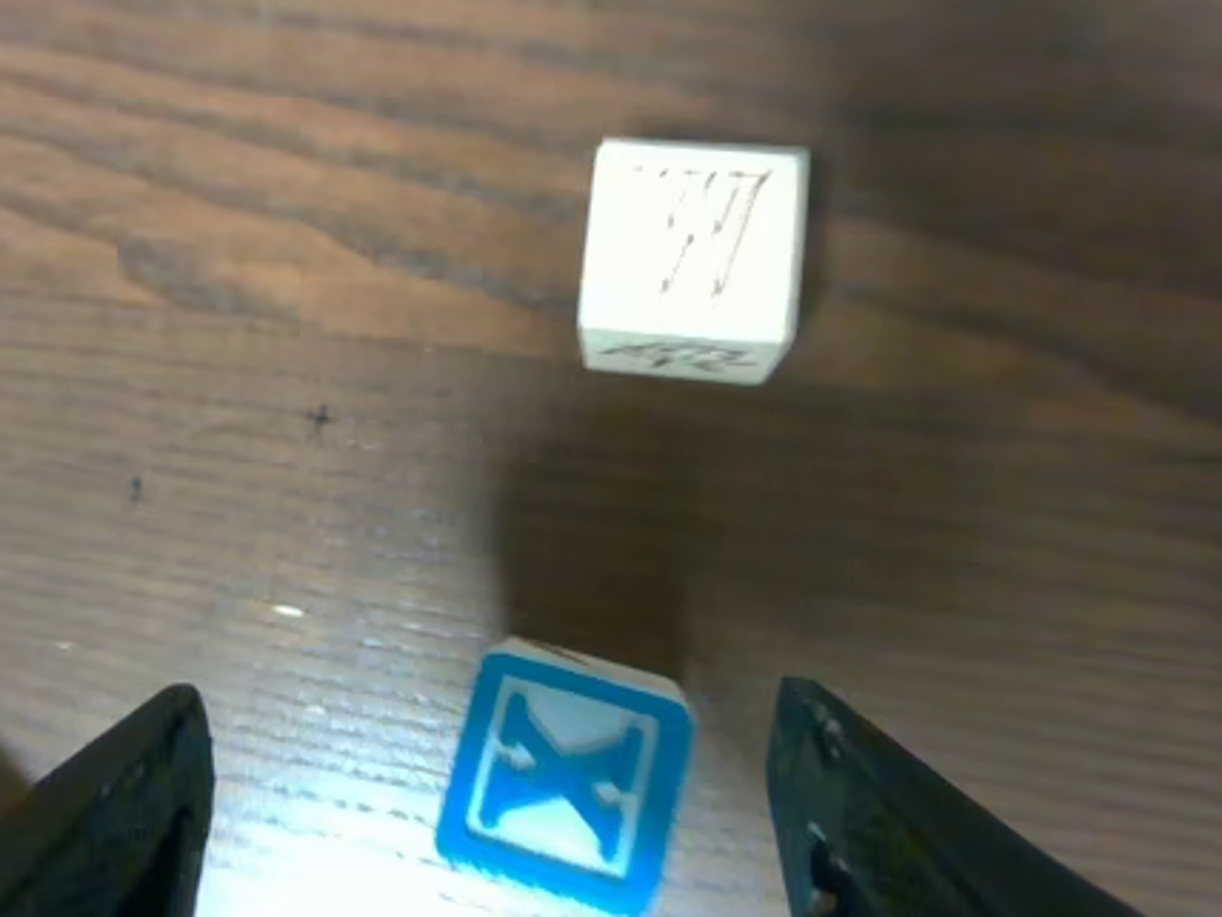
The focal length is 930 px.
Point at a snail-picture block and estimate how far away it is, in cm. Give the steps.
Pixel: (695, 238)
Opposite edges: (587, 248), (797, 269)
Apparent size = √((797 − 587)² + (269 − 248)²) = 211 px
Real size ≈ 3.0 cm
Depth = focal length × real size / apparent size = 930 × 3.0 / 211 = 13.2 cm
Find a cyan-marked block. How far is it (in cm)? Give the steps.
Pixel: (575, 744)
Opposite edges: (461, 748), (676, 804)
Apparent size = √((676 − 461)² + (804 − 748)²) = 222 px
Real size ≈ 3.0 cm
Depth = focal length × real size / apparent size = 930 × 3.0 / 222 = 12.6 cm
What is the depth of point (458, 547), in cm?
16.3
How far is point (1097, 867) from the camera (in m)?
0.139
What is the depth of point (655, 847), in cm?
12.2
